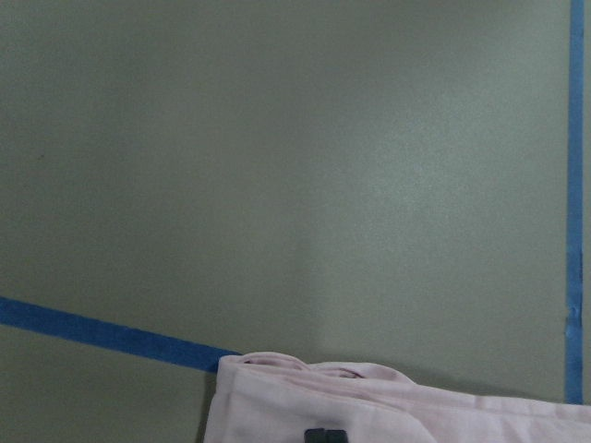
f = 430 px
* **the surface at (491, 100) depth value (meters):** 0.241
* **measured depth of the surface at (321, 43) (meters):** 0.231
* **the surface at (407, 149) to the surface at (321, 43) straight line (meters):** 0.074
